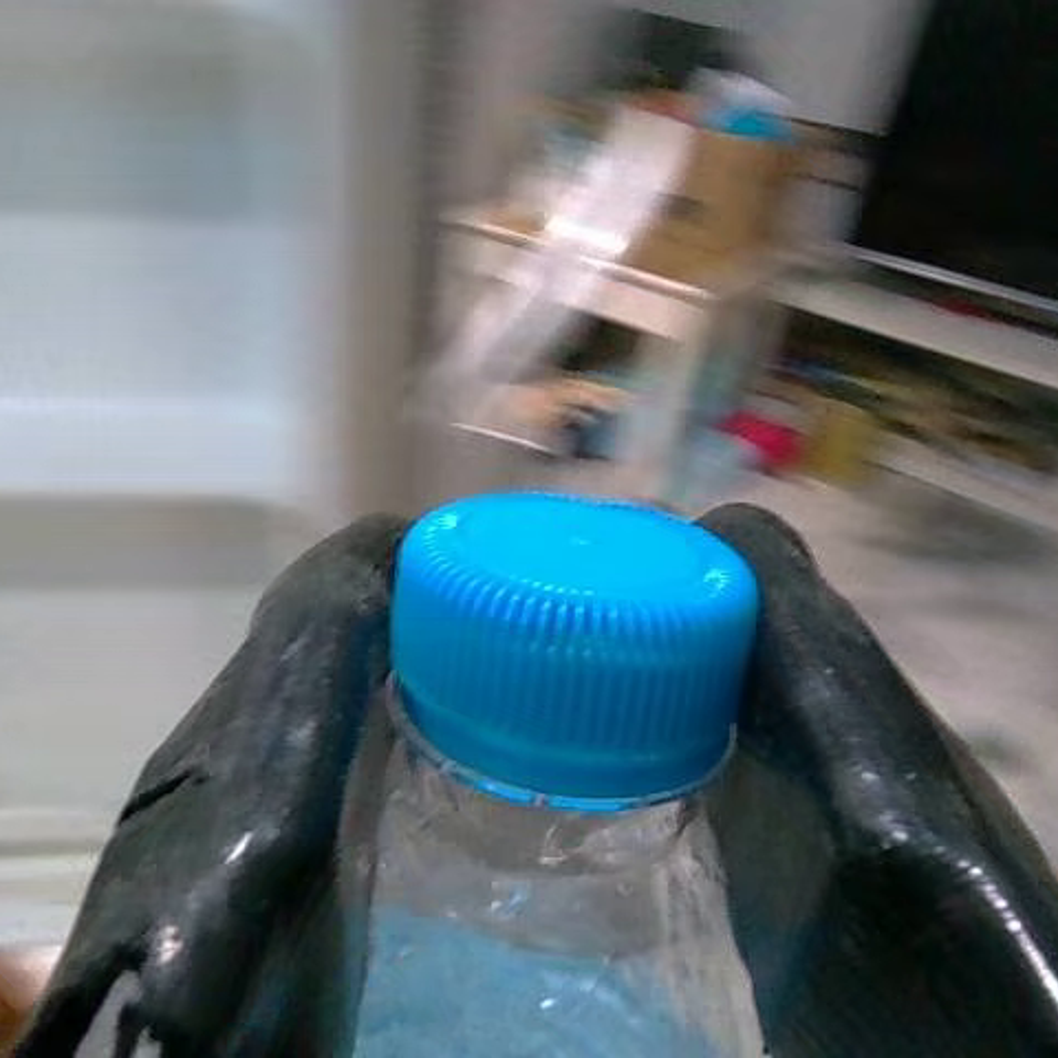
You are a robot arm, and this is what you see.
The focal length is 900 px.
[request] What depth would a depth sensor at the camera report for the blue cap in centimeters?
[reply] 6.5
[request] how wide is the blue cap, more than 6 cm?
[reply] No.
